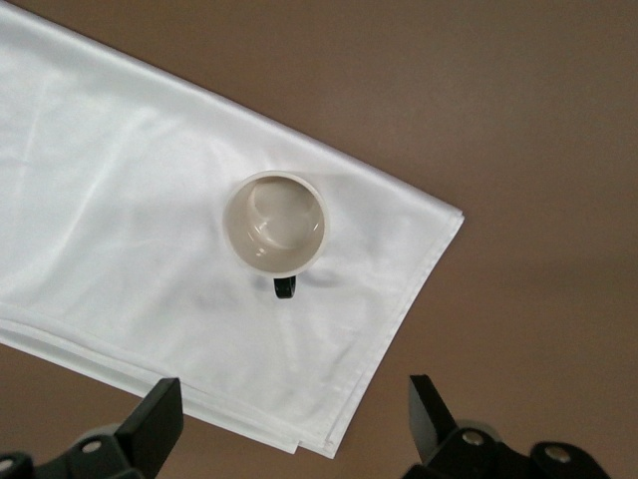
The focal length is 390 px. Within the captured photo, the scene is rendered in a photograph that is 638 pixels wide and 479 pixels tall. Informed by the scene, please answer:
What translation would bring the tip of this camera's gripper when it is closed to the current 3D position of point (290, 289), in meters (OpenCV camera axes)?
(-0.021, -0.010, 0.234)

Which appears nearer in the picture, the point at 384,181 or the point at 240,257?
the point at 240,257

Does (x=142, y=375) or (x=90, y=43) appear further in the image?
(x=142, y=375)

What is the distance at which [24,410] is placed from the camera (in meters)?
0.48

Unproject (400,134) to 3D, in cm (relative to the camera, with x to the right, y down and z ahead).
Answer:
(8.2, -11.1, 40.2)

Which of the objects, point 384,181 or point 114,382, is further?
point 114,382

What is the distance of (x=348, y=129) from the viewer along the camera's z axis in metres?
0.40

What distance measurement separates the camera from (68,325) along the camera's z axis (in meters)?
0.45

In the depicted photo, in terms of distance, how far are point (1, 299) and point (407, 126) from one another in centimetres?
50.3

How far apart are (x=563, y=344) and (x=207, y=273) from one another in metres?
0.42

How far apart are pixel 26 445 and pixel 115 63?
0.48 metres

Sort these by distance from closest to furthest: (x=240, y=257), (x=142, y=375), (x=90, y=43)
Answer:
(x=240, y=257) < (x=90, y=43) < (x=142, y=375)

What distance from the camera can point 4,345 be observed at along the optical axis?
461mm

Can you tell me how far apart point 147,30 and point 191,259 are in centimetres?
24.1

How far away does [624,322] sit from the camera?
0.44m

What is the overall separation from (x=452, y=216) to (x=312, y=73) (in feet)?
0.69

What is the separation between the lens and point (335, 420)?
0.47 m

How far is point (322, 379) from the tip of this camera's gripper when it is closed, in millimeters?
318

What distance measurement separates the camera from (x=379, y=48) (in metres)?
0.39

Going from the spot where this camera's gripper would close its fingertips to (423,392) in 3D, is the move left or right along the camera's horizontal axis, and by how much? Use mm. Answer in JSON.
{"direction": "right", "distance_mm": 46}

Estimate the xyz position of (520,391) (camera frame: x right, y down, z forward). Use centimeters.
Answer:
(24.2, 18.2, 46.3)

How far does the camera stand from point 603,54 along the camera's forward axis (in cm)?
38.1

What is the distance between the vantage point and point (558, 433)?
1.556 feet

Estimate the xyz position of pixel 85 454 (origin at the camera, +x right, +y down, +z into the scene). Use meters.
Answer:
(-0.061, 0.055, 0.099)

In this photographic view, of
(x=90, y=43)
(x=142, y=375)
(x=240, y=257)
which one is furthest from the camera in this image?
(x=142, y=375)

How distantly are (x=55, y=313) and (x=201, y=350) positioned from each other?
17.8 cm

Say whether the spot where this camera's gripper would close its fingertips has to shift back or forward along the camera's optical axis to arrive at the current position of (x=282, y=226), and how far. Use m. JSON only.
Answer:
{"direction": "forward", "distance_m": 0.261}
